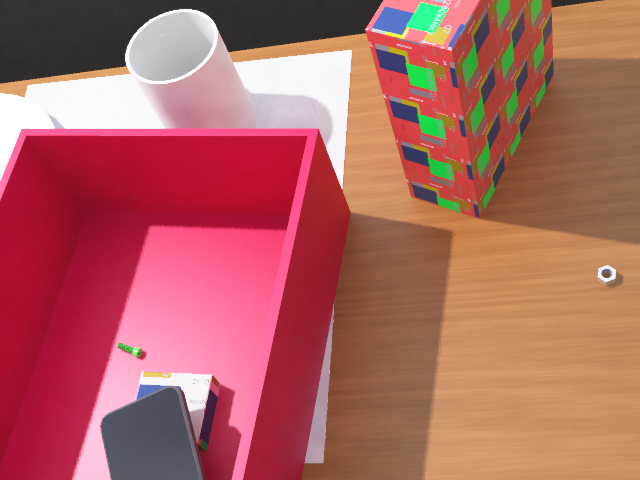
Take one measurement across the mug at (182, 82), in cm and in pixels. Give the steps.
True span: about 8.0 cm
Opposite edges: (147, 99), (231, 60)
Span in the image = sqrt((231 - 147)^2 + (99 - 60)^2) = 93 px
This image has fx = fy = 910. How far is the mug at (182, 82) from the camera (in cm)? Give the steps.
Depth = focal length * true span / span in the image = 910 * 8.0 / 93 = 78.3 cm
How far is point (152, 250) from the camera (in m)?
0.816
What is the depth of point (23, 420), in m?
0.758
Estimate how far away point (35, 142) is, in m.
0.767
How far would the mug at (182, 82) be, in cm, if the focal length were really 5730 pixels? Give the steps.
Depth = focal length * true span / span in the image = 5730 * 8.0 / 93 = 492.9 cm
